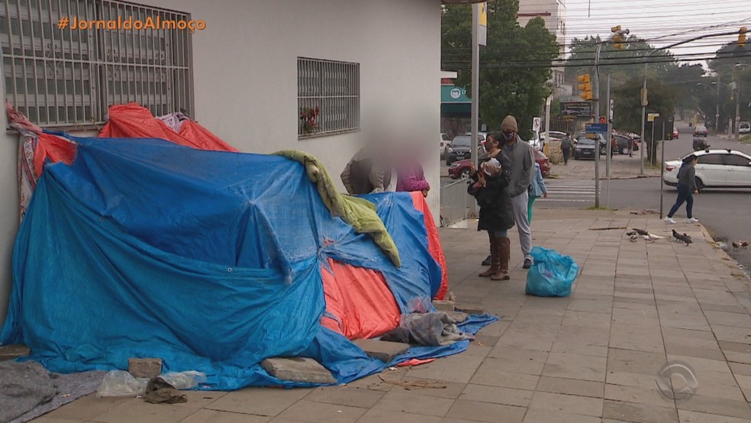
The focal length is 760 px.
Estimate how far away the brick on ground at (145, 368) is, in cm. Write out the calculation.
Edges: (127, 367), (162, 367)
Real size ≈ 22.8 cm
Size in pixels = 162 − 127 = 35 px
Distance from the camera = focal length × real size ÷ size in pixels = 760 × 22.8 ÷ 35 = 495.1 cm
